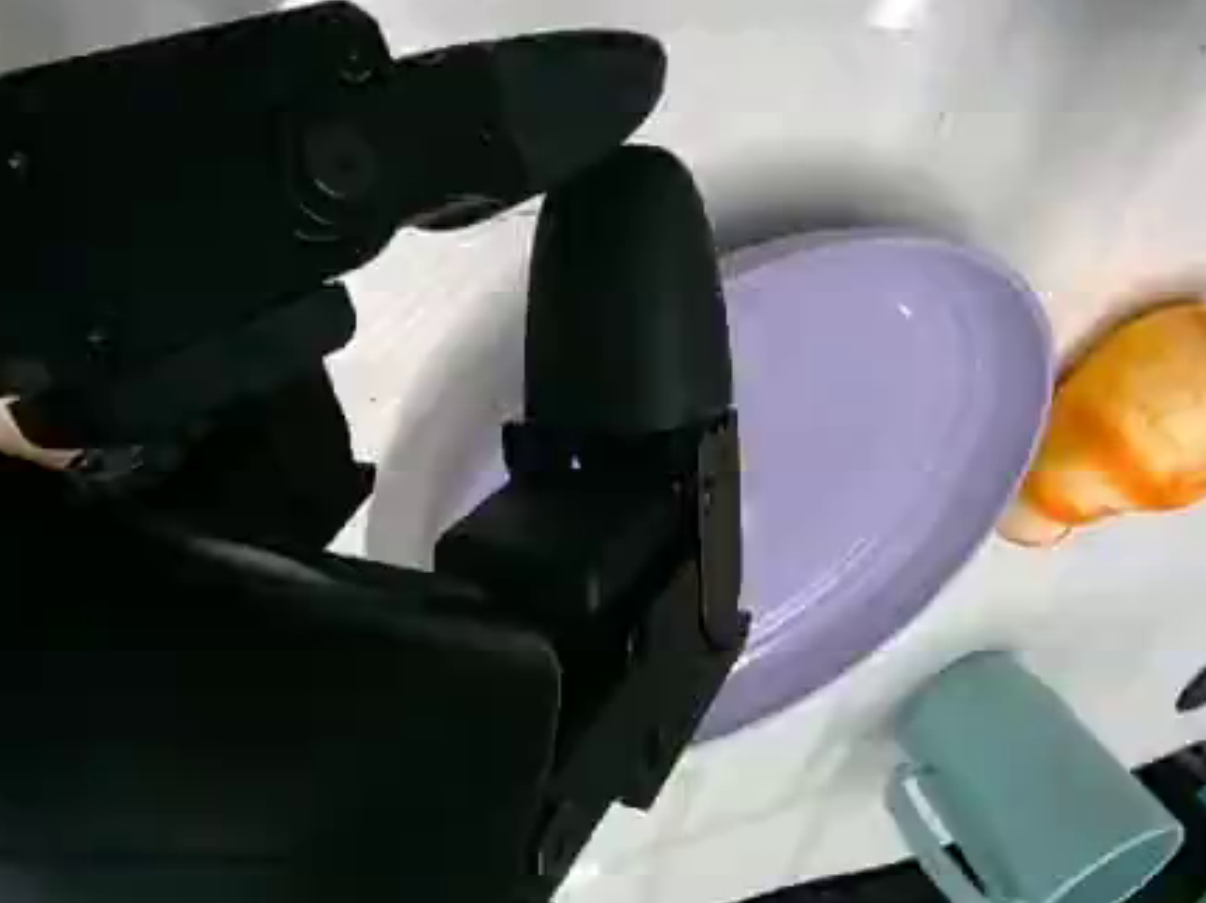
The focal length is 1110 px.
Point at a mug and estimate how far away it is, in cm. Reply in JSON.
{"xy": [1033, 803], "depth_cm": 42.1}
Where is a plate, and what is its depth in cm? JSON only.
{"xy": [890, 410], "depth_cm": 32.7}
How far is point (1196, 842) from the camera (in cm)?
101.3
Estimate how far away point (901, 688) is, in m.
0.46
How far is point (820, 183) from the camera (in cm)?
26.9
